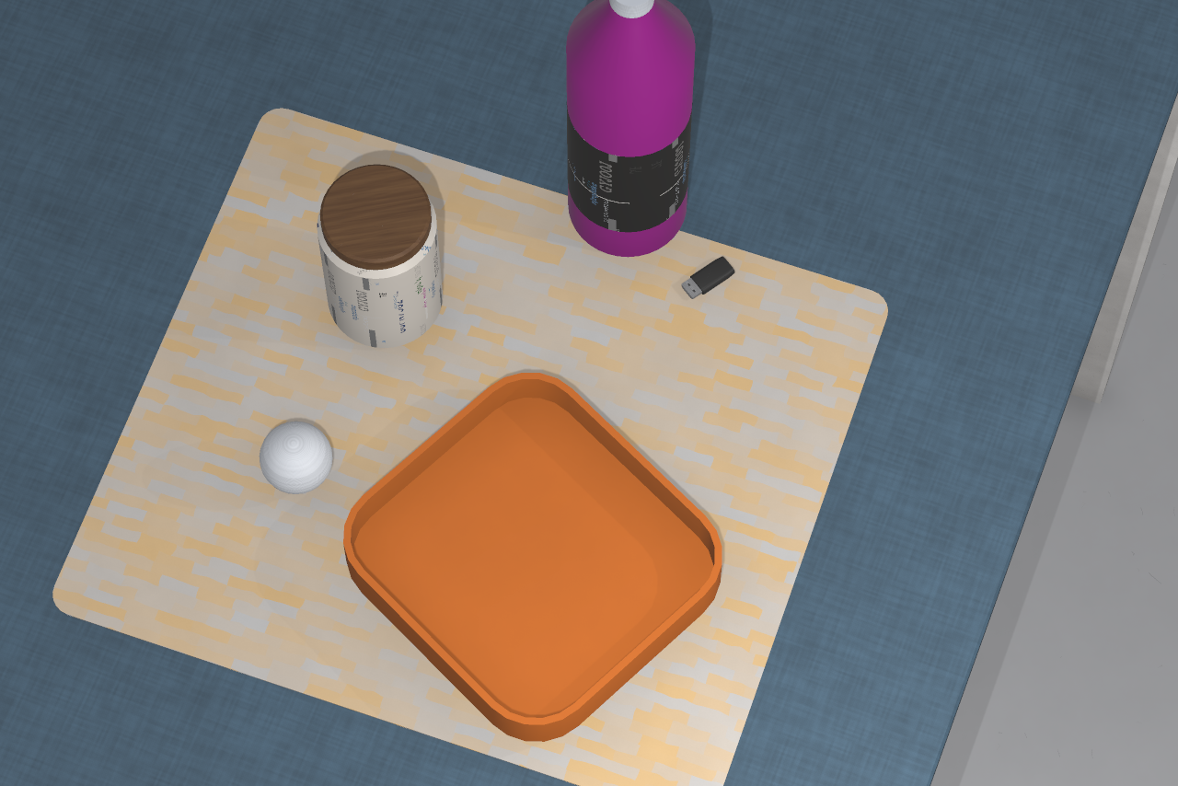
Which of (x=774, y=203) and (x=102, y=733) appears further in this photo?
(x=774, y=203)

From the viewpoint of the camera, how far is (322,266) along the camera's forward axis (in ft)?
8.385

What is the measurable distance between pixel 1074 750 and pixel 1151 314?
47.1 cm

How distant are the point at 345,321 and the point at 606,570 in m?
0.262

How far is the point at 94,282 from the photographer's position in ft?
8.636

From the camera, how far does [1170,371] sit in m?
3.577

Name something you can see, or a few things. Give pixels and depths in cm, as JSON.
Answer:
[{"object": "ball", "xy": [295, 457], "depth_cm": 251.9}, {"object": "plug", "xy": [708, 277], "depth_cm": 262.4}]

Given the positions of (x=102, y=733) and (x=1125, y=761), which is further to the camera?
(x=1125, y=761)

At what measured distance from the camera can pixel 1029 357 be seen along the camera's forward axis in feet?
8.552

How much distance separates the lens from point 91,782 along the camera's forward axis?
2473 mm

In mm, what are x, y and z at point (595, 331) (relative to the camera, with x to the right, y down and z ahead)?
(5, -45, 2614)

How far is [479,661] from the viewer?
8.220ft

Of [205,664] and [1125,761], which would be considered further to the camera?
[1125,761]

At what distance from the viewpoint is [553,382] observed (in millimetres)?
2559

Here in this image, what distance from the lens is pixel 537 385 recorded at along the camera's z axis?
8.428 feet

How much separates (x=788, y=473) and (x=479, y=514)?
222mm

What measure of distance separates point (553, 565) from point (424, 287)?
21.7 centimetres

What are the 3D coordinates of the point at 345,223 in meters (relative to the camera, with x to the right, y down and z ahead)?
(-0.169, -0.118, 2.495)
